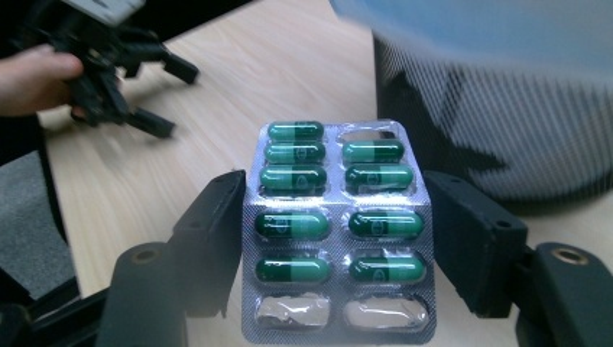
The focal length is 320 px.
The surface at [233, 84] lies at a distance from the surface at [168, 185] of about 157 millimeters.
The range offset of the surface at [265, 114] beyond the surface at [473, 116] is 163 millimeters.
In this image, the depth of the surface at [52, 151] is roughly 354 millimeters.
